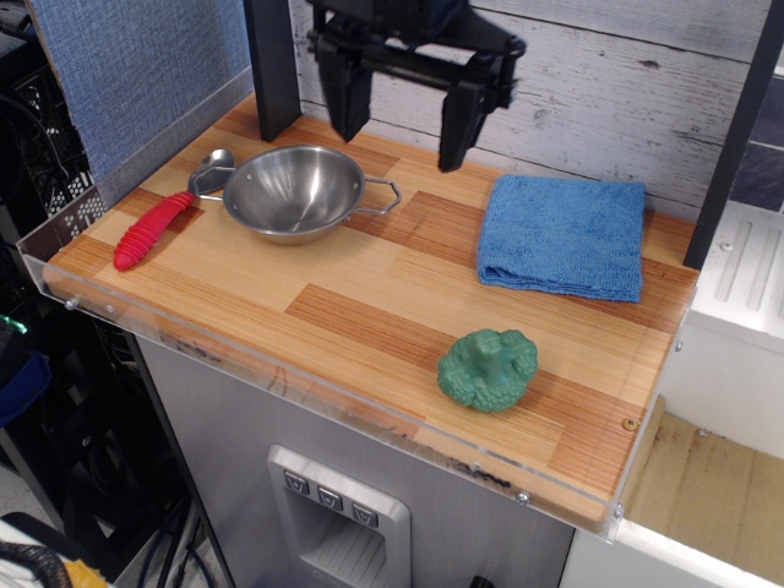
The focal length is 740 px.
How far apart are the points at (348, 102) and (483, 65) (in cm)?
7.1
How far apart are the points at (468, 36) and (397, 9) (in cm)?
3.2
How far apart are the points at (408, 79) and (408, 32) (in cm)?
2.7
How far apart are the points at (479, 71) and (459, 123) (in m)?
0.024
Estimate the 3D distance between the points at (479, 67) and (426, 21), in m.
0.030
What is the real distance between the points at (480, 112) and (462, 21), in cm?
3.9
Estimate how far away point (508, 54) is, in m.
0.305
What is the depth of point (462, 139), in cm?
33.5
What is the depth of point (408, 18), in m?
0.308
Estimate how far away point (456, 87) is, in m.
0.318
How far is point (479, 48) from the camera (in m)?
0.307
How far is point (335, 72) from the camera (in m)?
0.341
